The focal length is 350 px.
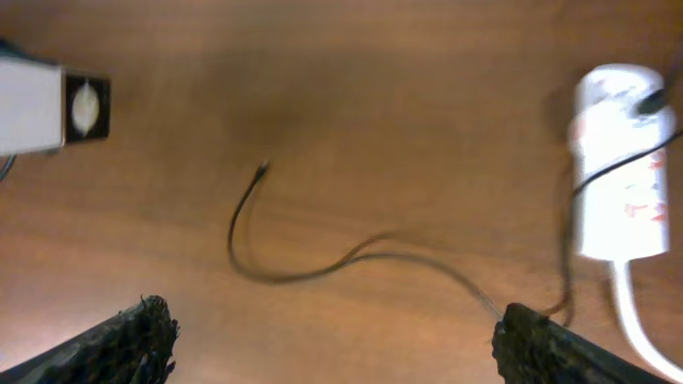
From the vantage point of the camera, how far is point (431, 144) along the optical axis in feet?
1.39

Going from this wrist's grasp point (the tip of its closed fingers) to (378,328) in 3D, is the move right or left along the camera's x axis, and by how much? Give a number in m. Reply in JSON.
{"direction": "right", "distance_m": 0.044}

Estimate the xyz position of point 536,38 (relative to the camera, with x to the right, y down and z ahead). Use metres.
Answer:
(0.252, -0.194, 0.437)

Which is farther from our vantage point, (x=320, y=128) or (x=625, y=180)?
(x=320, y=128)

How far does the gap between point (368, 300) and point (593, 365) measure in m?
0.34

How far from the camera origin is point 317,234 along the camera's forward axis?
0.42 m

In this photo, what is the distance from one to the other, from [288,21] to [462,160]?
13.31 inches

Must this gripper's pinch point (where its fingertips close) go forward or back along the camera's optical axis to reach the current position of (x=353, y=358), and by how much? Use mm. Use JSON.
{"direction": "forward", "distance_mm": 276}

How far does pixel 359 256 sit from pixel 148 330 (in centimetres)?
32.9

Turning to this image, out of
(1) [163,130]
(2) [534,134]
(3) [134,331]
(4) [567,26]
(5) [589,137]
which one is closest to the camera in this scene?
(3) [134,331]

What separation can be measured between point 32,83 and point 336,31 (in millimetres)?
364

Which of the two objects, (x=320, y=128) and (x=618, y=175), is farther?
(x=320, y=128)

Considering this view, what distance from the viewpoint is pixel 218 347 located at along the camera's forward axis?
40.4 cm

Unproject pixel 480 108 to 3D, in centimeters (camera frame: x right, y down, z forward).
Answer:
(17.5, -10.2, 42.5)

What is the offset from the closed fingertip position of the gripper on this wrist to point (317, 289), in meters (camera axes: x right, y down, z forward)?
(-0.024, 0.079, 0.305)

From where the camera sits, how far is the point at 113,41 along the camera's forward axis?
600mm

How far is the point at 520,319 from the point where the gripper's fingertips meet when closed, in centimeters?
4.7

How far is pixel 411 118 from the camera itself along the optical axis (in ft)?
1.44

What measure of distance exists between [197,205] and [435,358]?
34.6 cm

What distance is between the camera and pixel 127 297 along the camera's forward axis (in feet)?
1.47

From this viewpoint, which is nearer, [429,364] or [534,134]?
[429,364]

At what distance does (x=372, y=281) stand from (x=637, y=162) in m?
0.30

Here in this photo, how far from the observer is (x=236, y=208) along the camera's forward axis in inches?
17.79

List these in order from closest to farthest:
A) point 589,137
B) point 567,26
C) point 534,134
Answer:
point 589,137
point 534,134
point 567,26

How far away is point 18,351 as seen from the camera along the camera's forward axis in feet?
1.50

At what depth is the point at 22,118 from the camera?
0.28 meters

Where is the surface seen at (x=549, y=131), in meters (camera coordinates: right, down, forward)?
(0.245, -0.069, 0.400)
